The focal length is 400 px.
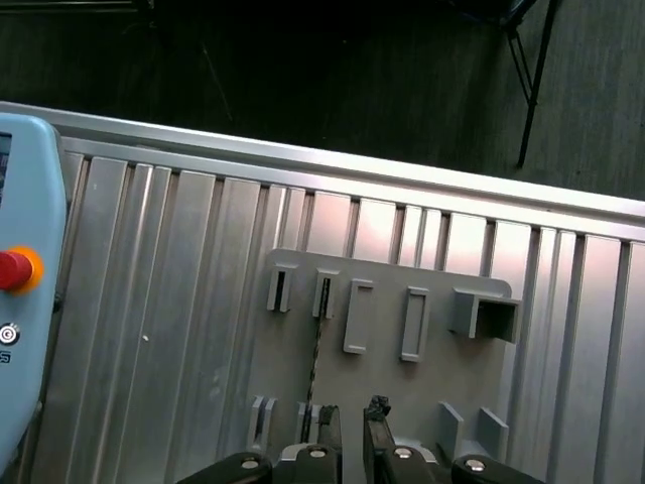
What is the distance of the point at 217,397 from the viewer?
0.336m

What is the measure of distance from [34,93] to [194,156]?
1.192 meters

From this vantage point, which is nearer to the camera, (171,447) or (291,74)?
(171,447)

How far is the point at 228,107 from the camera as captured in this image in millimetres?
1172

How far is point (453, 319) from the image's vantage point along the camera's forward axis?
333 mm

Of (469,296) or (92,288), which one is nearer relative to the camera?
(469,296)

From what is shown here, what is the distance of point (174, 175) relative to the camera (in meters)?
0.350

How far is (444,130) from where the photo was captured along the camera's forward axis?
46.05 inches

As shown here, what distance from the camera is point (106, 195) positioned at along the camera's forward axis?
0.344 m

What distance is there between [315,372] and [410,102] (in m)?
1.035

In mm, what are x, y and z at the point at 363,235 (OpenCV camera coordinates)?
(36, -10, 344)

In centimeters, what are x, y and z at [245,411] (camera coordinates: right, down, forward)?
(-6.3, 13.7, 33.1)

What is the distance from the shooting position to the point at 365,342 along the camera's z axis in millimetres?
324

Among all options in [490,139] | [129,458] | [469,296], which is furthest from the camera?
[490,139]

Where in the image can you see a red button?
(10, 270)

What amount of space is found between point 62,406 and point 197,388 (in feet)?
0.378

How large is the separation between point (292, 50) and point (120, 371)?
1.099m

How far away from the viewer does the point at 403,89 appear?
46.49 inches

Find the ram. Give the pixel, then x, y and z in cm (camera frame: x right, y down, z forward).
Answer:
(316, 348), at (-0.3, 8.3, 32.9)
